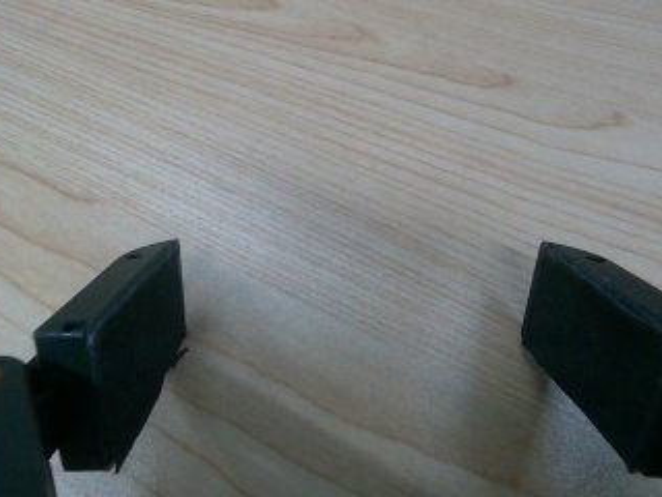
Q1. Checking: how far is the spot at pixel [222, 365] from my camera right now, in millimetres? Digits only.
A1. 99

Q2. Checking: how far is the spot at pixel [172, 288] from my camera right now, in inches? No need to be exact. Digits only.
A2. 3

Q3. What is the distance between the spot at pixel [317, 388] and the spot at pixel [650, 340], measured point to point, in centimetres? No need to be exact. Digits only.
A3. 6

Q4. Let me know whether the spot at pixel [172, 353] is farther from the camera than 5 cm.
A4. Yes

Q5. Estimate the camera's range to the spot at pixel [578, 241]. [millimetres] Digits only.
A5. 116

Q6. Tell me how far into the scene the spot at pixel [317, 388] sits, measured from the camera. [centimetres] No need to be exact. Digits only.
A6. 10

